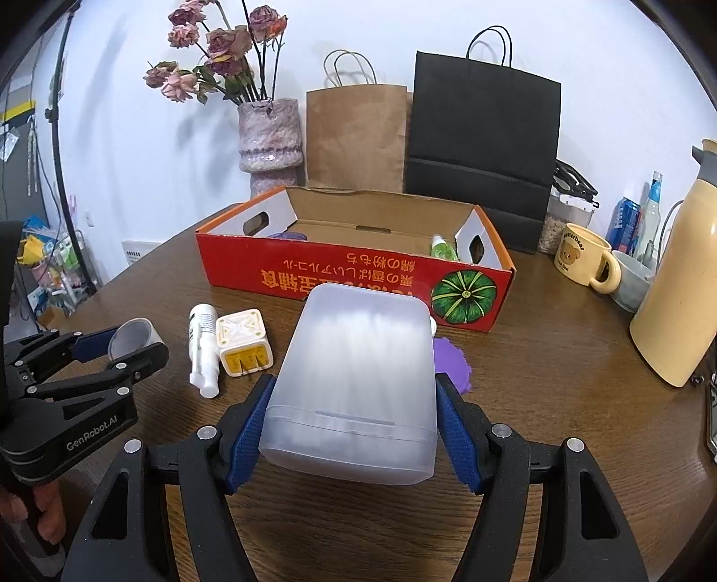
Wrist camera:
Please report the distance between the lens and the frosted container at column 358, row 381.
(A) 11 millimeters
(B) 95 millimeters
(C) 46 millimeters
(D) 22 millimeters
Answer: (B) 95 millimeters
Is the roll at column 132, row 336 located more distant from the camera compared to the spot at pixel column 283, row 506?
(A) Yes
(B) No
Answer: (A) Yes
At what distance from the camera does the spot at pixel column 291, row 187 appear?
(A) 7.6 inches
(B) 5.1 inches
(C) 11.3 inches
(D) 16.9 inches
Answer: (D) 16.9 inches
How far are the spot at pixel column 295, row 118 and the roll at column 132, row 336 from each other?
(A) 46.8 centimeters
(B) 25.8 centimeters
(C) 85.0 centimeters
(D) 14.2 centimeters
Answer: (A) 46.8 centimeters
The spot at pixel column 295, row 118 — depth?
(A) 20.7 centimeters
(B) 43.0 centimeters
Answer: (B) 43.0 centimeters
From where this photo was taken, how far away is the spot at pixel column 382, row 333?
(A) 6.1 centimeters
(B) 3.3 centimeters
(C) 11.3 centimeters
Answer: (C) 11.3 centimeters
